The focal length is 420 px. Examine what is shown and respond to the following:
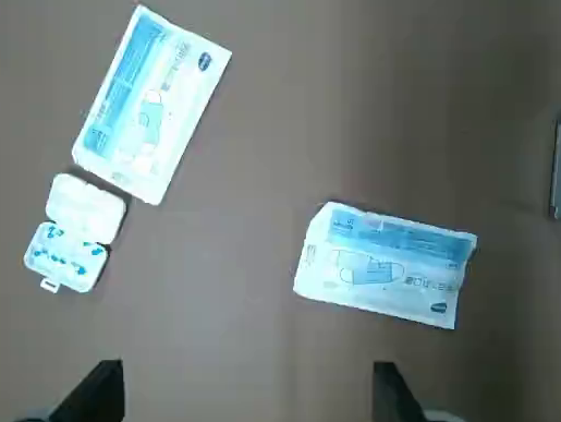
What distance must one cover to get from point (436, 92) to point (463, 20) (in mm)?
102

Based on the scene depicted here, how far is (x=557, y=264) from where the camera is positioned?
62.3 centimetres

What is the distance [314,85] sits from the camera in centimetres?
60.9

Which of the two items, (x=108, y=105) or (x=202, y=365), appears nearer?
(x=108, y=105)

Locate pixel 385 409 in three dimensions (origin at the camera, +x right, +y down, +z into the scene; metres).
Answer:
(0.030, 0.058, 0.120)

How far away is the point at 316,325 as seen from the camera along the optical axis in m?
0.636

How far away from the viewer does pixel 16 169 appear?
0.626m

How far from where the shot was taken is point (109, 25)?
0.608 metres

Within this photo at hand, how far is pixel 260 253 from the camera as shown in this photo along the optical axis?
63.0 centimetres

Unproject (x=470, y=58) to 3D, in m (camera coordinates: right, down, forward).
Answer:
(0.264, -0.213, 0.601)

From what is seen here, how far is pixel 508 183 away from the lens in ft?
2.016

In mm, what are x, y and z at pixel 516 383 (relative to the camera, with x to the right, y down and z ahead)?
(363, 265, 638)

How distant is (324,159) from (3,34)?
0.497 m

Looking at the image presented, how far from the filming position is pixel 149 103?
1.984 ft

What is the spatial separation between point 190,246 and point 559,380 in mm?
598

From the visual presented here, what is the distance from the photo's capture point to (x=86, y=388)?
115 millimetres

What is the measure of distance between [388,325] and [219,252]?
278 millimetres

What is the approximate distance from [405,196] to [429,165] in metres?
0.056

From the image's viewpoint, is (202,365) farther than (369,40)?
Yes

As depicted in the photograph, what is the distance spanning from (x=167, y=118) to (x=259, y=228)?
0.207 m

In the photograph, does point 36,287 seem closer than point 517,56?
No
